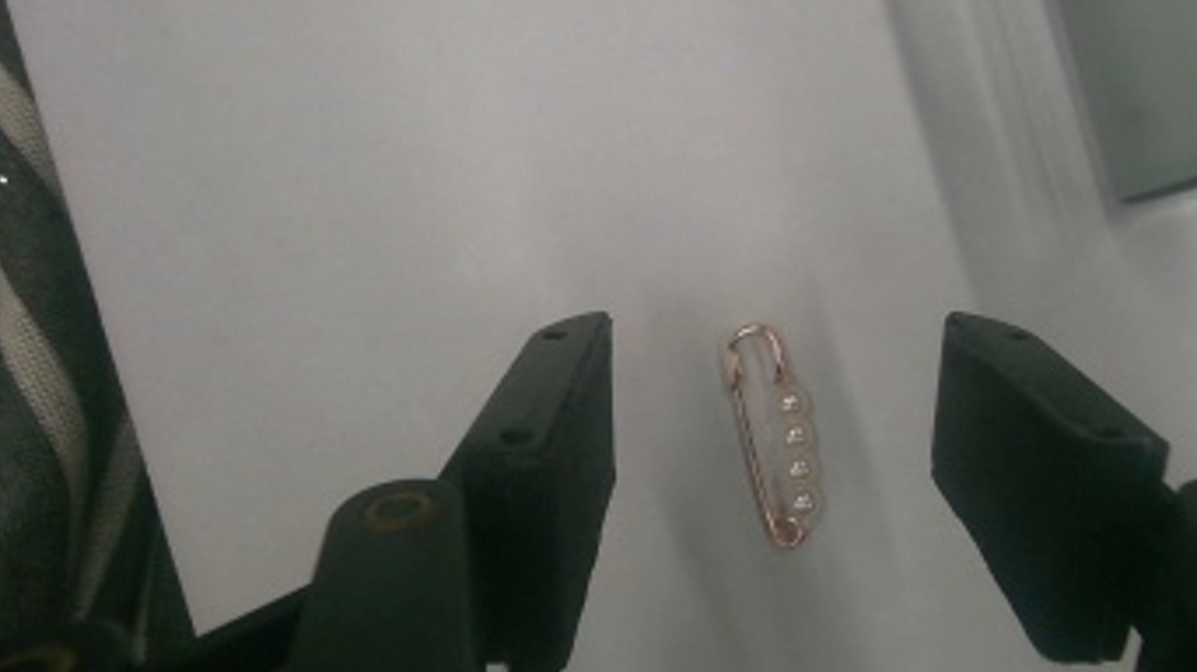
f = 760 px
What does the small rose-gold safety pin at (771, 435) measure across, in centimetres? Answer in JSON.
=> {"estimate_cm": 1.3}
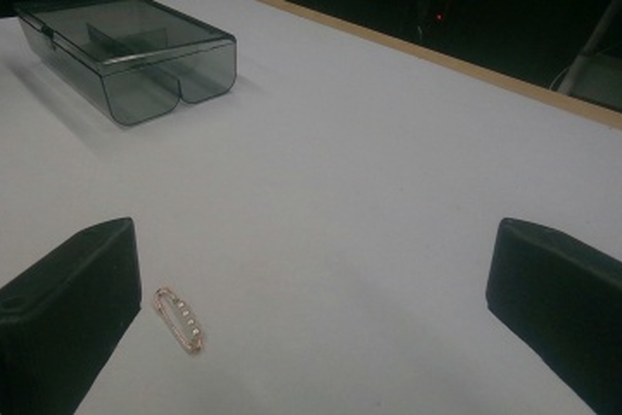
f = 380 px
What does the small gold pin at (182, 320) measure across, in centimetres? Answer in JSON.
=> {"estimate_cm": 1.3}
